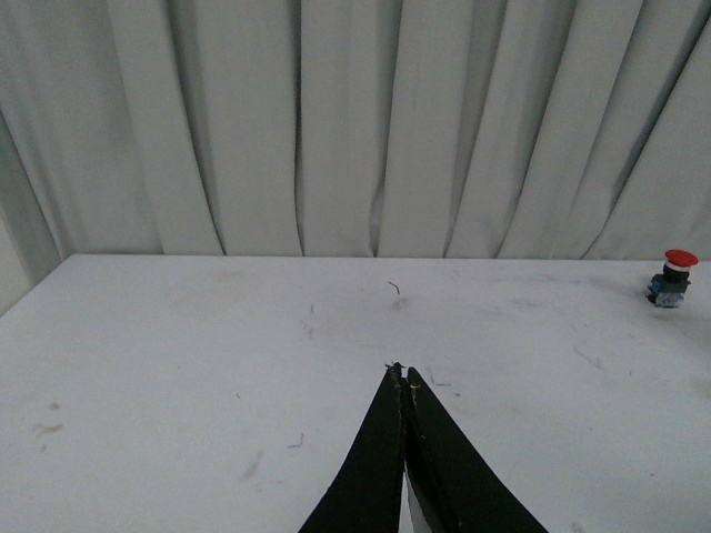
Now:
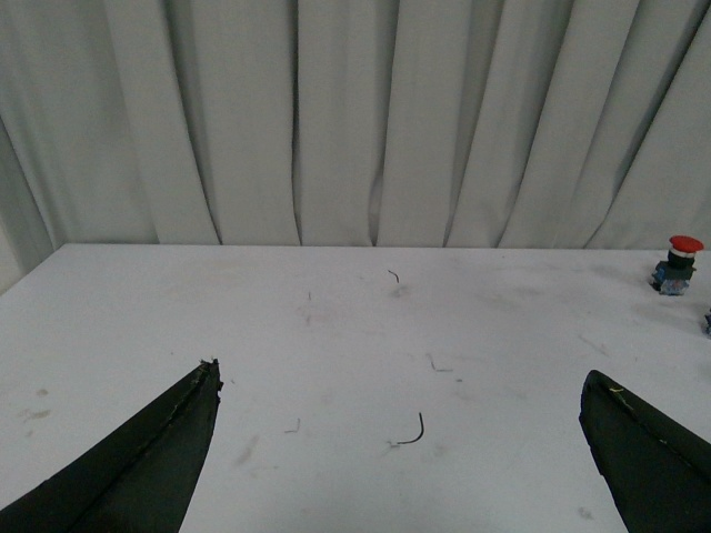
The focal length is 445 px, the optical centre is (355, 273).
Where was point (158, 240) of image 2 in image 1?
[163, 250]
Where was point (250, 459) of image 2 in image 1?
[255, 474]
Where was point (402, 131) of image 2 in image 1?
[403, 146]
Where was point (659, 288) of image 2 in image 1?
[654, 300]
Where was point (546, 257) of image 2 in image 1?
[544, 267]
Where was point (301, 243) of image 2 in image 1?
[303, 254]
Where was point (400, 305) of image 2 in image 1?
[400, 318]
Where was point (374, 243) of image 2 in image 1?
[375, 254]
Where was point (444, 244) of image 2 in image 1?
[444, 255]
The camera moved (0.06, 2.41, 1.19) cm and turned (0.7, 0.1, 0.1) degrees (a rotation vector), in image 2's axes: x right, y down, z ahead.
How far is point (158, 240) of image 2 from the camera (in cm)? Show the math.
Match in image 1: (163, 250)
Lens distortion: small
Without the rotation = (163, 250) rotated by (-0.7, -0.1, -0.1) degrees = (162, 256)
Parallax in y = 256 − 240 = 16 px
Pixels from centre = 256 − 273 = -17 px
Depth = (focal length × move down − pixels from centre × move ahead) ÷ parallax = (445 × 2.41 − (-17) × 1.19) ÷ 16 = (1072.45 − (-20.23)) ÷ 16 = 1092.68 ÷ 16 = 68.3 cm
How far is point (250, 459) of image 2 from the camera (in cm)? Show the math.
Match in image 1: (255, 474)
Lens distortion: small
Without the rotation = (255, 474) rotated by (-0.7, -0.1, -0.1) degrees = (254, 481)
Parallax in y = 481 − 459 = 22 px
Pixels from centre = 481 − 273 = 208 px
Depth = (focal length × move down − pixels from centre × move ahead) ÷ parallax = (445 × 2.41 − 208 × 1.19) ÷ 22 = (1072.45 − 247.52) ÷ 22 = 824.93 ÷ 22 = 37.5 cm
